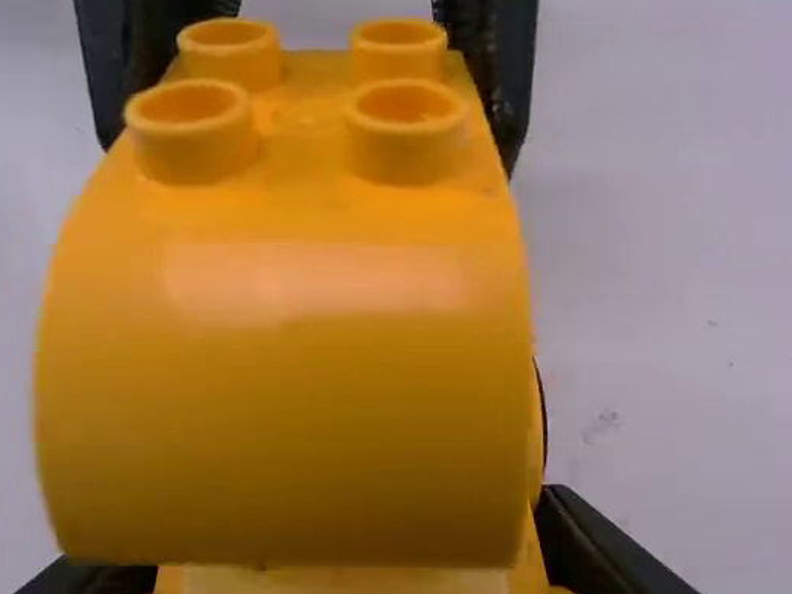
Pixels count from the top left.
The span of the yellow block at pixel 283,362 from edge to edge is 3 centimeters.
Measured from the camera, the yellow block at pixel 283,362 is 4 centimeters away.
